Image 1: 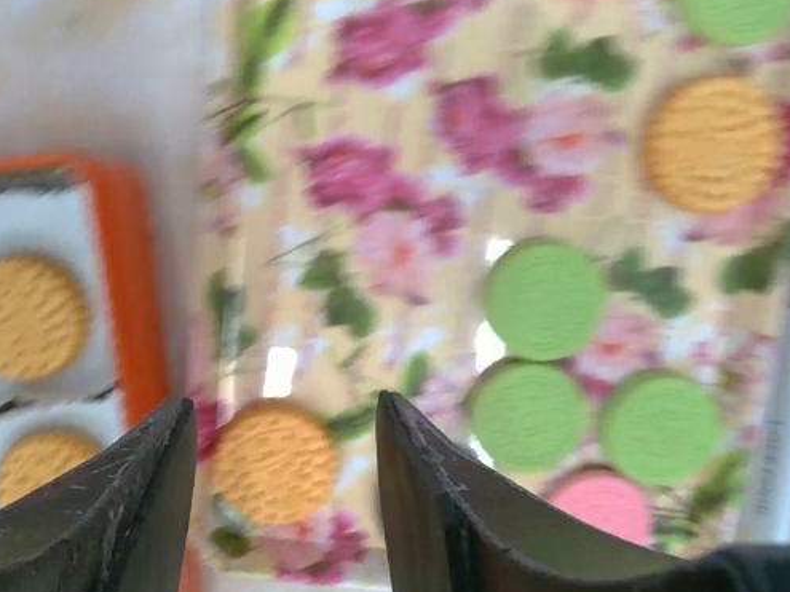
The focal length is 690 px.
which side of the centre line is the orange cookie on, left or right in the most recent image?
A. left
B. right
B.

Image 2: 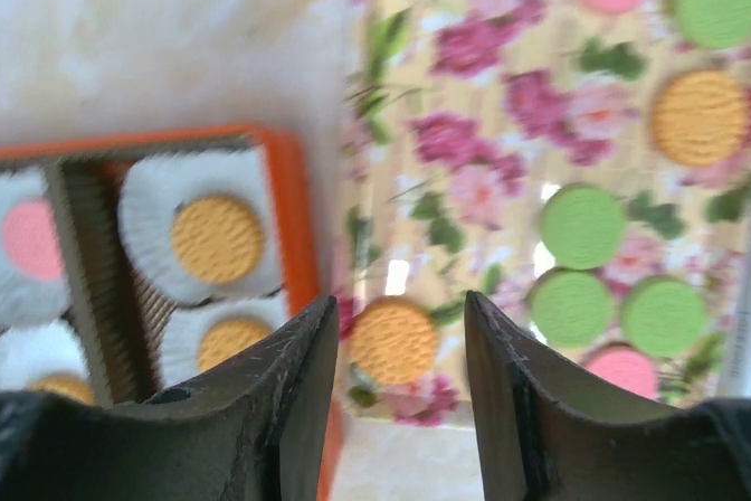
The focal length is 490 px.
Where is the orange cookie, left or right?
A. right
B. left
A.

